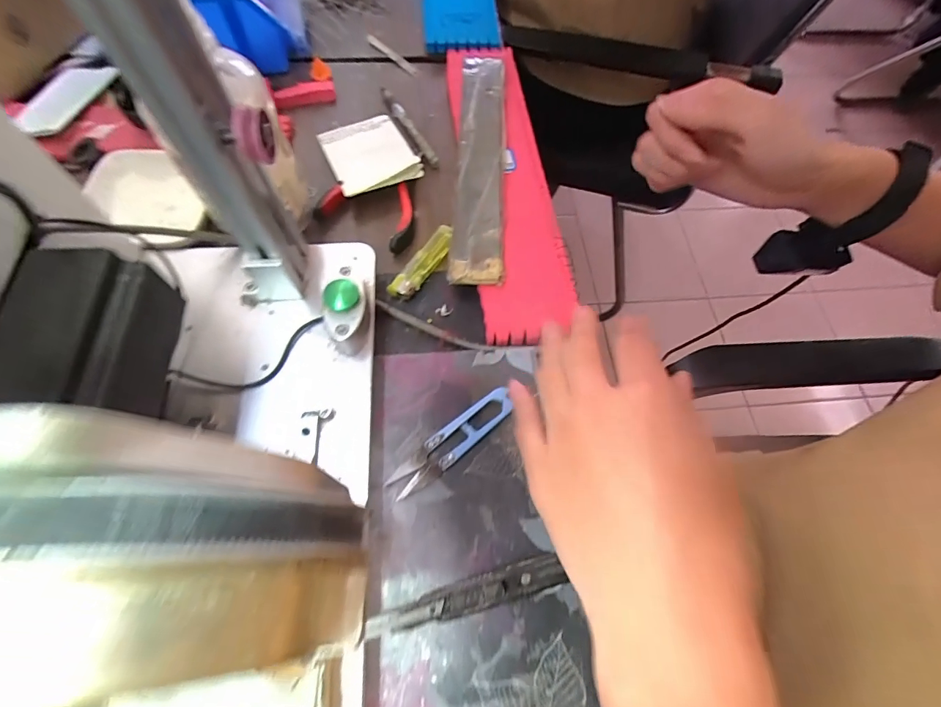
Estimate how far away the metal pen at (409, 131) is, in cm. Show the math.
Edge pixels: (381, 89), (437, 168)
Real size across the line of sight ≈ 9.4 cm
Size in the image = sqrt((437 - 381)^2 + (168 - 89)^2) = 97 px
Focal length ≈ 440 px
Distance = focal length * real size / size in the image = 440 * 9.4 / 97 = 42.6 cm
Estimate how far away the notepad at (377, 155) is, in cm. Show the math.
Edge pixels: (330, 167), (409, 144)
Real size across the line of sight ≈ 7.4 cm
Size in the image = sqrt((409 - 330)^2 + (167 - 144)^2) = 82 px
Distance = focal length * real size / size in the image = 440 * 7.4 / 82 = 39.7 cm
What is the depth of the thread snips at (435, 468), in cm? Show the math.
Edge pixels: (386, 486), (505, 387)
Real size across the line of sight ≈ 10.6 cm
Size in the image = sqrt((505 - 386)^2 + (486 - 387)^2) = 155 px
Distance = focal length * real size / size in the image = 440 * 10.6 / 155 = 30.1 cm
